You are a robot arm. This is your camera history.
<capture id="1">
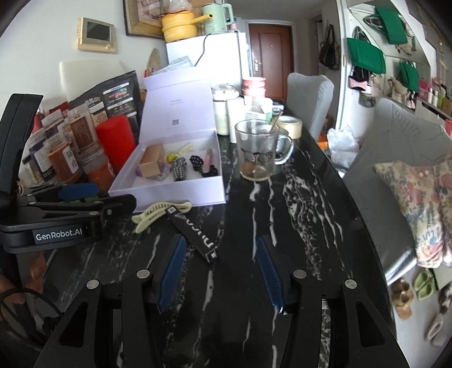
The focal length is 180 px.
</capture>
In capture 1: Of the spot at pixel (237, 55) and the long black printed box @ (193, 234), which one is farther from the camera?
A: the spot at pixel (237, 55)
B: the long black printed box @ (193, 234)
A
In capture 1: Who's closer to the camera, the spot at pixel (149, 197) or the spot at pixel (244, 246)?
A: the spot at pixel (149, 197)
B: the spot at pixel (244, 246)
B
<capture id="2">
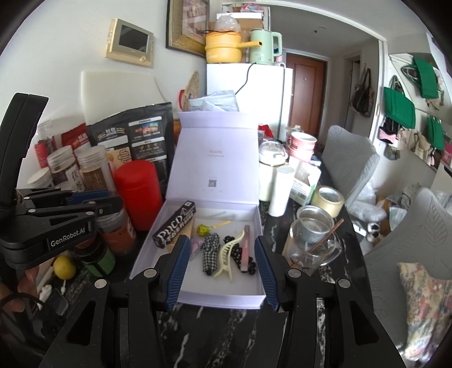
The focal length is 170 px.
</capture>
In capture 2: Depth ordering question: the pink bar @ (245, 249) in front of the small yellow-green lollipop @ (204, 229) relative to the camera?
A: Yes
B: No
A
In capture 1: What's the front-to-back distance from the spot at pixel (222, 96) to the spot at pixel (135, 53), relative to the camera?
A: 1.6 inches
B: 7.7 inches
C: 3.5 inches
B
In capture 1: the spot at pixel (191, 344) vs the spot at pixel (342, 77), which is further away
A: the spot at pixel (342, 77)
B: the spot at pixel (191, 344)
A
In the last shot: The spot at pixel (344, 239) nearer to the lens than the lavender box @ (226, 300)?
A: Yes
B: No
B
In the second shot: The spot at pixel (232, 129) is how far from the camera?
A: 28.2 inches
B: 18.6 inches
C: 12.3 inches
B
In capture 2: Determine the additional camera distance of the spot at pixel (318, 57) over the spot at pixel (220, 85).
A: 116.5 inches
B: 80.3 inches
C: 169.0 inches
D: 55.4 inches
D
